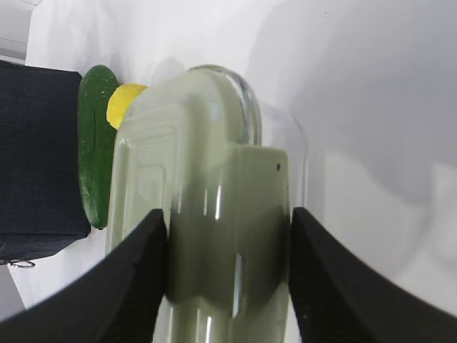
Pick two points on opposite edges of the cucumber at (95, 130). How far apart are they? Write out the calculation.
Real span: about 17.5 cm
Endpoints: (90, 224), (100, 65)
Span in the image = sqrt((100 - 90)^2 + (224 - 65)^2) = 159 px
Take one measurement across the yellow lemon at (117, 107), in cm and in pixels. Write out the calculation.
Real span: about 3.9 cm
Endpoints: (108, 121), (134, 83)
Span in the image = sqrt((134 - 108)^2 + (121 - 83)^2) = 46 px
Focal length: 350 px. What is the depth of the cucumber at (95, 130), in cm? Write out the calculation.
Distance from the camera = focal length * real span / span in the image = 350 * 17.5 / 159 = 38.5 cm
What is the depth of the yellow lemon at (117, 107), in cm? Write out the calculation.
Distance from the camera = focal length * real span / span in the image = 350 * 3.9 / 46 = 29.7 cm
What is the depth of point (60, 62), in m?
0.64
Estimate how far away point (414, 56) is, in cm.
16.0
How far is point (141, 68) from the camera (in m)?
0.38
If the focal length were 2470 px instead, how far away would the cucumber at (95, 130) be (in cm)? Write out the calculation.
Distance from the camera = focal length * real span / span in the image = 2470 * 17.5 / 159 = 271.9 cm
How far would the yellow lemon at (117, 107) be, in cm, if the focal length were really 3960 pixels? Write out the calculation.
Distance from the camera = focal length * real span / span in the image = 3960 * 3.9 / 46 = 335.7 cm
